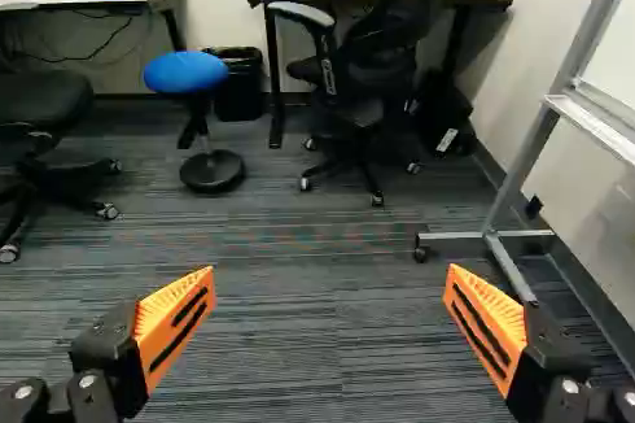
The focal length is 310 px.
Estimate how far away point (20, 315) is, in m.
1.03
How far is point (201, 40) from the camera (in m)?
1.99
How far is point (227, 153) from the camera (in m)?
1.66
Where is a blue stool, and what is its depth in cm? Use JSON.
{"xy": [179, 74], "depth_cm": 115.9}
